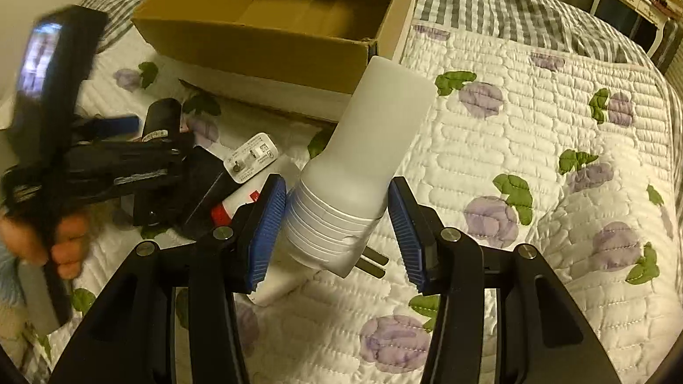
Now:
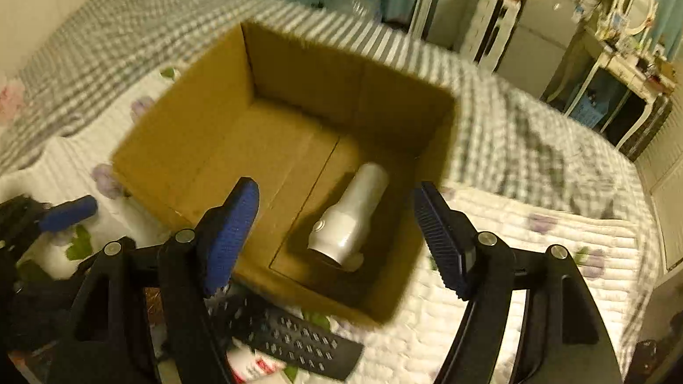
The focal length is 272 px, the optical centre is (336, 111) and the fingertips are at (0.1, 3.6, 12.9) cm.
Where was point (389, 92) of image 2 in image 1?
out of view
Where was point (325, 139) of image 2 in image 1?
[320, 6]
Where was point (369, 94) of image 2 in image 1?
out of view
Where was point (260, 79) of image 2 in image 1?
out of view
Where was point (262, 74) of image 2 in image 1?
out of view
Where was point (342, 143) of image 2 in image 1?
[334, 7]
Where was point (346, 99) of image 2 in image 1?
out of view
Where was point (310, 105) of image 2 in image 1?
out of view
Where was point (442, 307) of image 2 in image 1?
[462, 131]
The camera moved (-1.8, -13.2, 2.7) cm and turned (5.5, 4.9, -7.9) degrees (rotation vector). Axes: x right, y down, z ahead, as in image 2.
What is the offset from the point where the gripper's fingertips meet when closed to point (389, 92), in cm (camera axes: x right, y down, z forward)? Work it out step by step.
Same point in image 1: out of view, so can't triangulate
Depth by eye ≈ 23.8 cm
Right of the camera = (x - centre x) × depth / focal length = (389 - 336) × 23.8 / 272 = 4.6 cm
Down from the camera = (y - centre y) × depth / focal length = (92 - 111) × 23.8 / 272 = -1.7 cm
From the fingertips = (right, down, depth) - fingertips = (4.6, -1.7, 23.8) - (0.1, 3.6, 12.9) = (4.5, -5.3, 10.9) cm
Would closing now pinch that exact spot? no
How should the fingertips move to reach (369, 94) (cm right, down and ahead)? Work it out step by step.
Same point in image 1: out of view, so can't triangulate
Depth by eye ≈ 24.9 cm
Right of the camera = (x - centre x) × depth / focal length = (369 - 336) × 24.9 / 272 = 3.0 cm
Down from the camera = (y - centre y) × depth / focal length = (94 - 111) × 24.9 / 272 = -1.6 cm
From the fingertips = (right, down, depth) - fingertips = (3.0, -1.6, 24.9) - (0.1, 3.6, 12.9) = (2.9, -5.2, 12.0) cm
Would closing now pinch that exact spot? no
